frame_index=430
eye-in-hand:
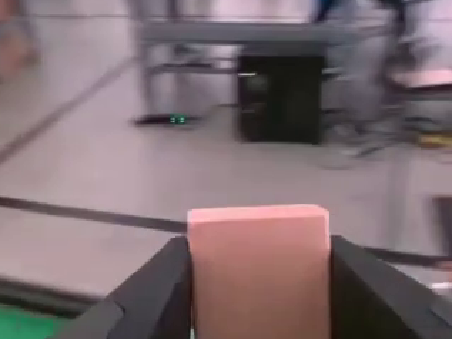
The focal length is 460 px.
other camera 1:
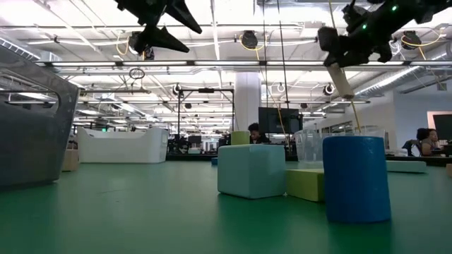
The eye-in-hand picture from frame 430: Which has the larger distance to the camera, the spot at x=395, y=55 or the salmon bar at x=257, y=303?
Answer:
spot at x=395, y=55
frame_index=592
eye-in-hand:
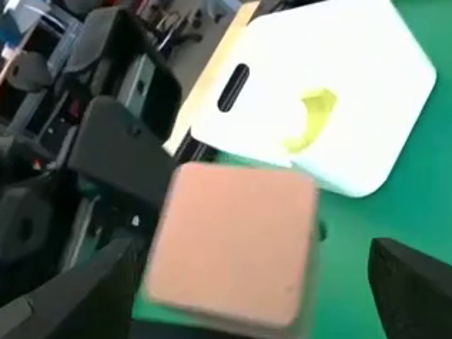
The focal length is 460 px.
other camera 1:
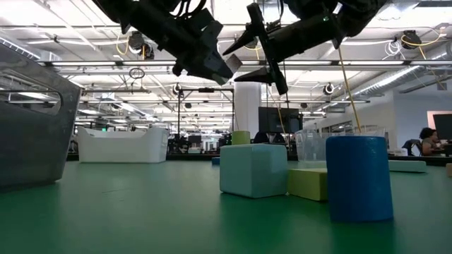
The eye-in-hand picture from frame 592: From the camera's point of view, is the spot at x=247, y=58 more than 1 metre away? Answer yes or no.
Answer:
no
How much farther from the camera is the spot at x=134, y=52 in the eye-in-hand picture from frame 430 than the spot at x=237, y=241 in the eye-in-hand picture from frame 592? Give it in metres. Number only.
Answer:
3.84
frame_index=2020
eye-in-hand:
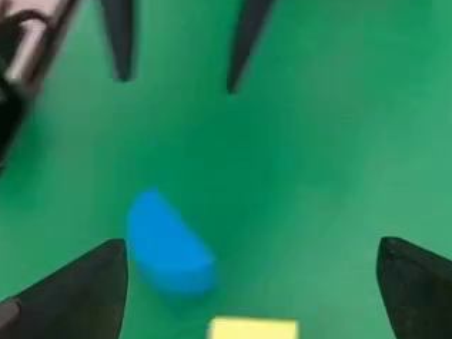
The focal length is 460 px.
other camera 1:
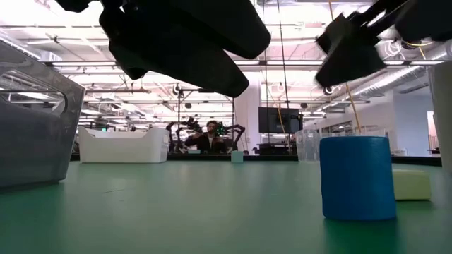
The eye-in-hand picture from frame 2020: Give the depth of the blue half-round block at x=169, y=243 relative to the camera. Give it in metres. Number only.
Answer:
0.17
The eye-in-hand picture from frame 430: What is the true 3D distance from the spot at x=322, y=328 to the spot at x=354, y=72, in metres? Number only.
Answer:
2.69
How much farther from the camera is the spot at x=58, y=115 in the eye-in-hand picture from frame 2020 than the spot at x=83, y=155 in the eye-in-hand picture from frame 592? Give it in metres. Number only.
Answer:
0.10
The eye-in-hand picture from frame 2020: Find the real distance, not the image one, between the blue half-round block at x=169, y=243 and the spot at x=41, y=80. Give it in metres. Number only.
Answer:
0.14
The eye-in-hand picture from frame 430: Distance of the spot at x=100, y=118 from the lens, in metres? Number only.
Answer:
2.81
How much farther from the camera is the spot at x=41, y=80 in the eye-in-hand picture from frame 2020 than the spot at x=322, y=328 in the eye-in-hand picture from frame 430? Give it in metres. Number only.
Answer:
0.15
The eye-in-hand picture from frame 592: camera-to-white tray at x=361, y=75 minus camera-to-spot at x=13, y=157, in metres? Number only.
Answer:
0.17
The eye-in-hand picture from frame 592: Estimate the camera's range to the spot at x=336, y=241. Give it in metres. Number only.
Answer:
0.36
